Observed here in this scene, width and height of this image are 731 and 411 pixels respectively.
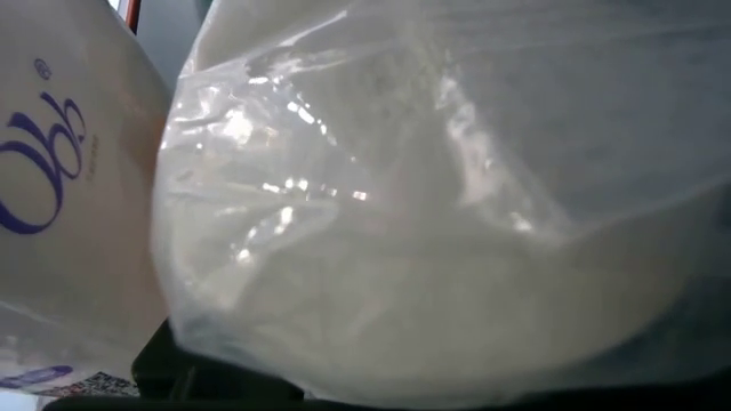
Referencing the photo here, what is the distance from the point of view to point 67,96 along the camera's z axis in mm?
138

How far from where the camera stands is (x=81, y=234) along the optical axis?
13.3cm

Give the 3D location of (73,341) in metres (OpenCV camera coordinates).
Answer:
(-0.105, 0.049, 0.134)

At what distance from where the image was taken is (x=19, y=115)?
0.115m

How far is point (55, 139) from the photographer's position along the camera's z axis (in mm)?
127

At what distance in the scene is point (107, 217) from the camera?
0.480 ft

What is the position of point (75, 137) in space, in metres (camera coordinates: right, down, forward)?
(-0.106, -0.026, 0.137)

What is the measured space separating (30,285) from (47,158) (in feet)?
0.135

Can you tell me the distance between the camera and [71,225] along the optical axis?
0.129 metres

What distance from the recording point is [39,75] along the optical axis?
0.127 m

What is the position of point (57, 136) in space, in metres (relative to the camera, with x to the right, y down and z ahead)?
(-0.106, -0.024, 0.128)

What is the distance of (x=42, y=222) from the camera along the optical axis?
11.8cm

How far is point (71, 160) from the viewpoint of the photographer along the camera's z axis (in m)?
0.132
